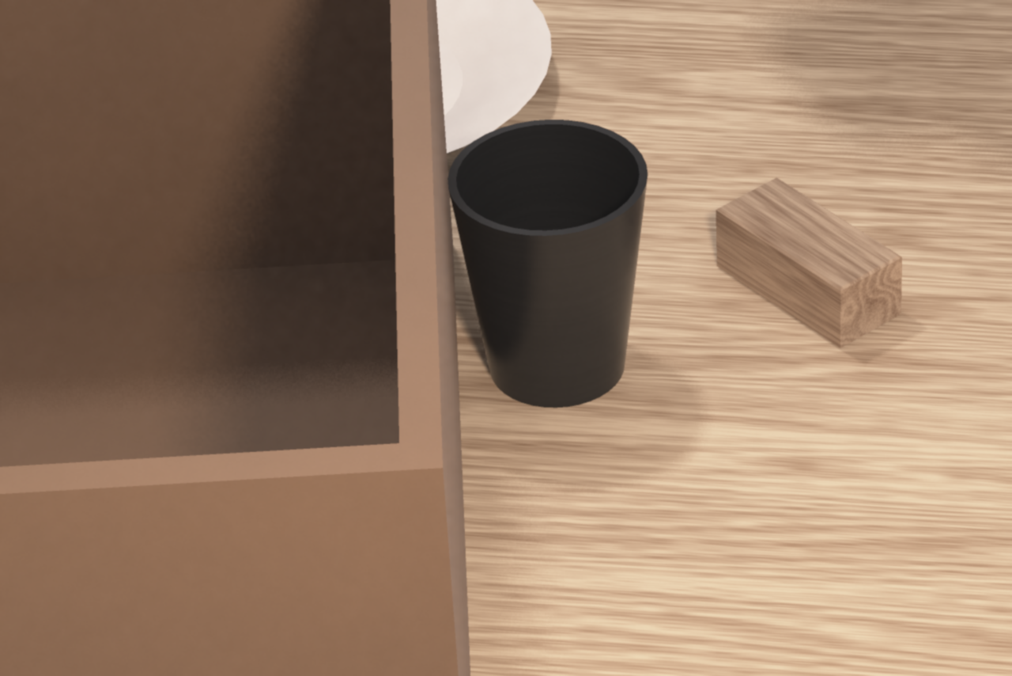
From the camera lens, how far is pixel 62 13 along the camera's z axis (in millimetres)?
1405

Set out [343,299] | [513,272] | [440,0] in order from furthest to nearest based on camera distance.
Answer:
[440,0]
[343,299]
[513,272]

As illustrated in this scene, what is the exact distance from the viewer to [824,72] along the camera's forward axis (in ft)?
5.145

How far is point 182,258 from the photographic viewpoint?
4.833 ft

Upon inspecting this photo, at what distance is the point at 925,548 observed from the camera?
133.6 cm

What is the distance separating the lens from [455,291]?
146.2 centimetres

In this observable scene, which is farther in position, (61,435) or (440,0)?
(440,0)

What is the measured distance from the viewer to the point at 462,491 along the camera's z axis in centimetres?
136.5

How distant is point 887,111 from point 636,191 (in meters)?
0.212

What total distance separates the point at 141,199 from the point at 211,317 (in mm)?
51

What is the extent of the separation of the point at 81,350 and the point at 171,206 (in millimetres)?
65

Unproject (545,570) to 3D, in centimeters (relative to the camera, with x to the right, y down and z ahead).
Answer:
(1.4, 7.9, 133.6)

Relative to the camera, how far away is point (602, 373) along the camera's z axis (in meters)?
1.402

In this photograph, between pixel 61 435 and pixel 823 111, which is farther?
pixel 823 111

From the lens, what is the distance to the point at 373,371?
1.423 meters

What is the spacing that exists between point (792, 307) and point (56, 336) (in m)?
0.273

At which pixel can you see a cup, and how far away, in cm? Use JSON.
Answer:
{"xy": [556, 277], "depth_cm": 136.0}

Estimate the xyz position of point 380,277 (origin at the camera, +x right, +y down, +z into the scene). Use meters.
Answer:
(-0.047, -0.023, 1.468)
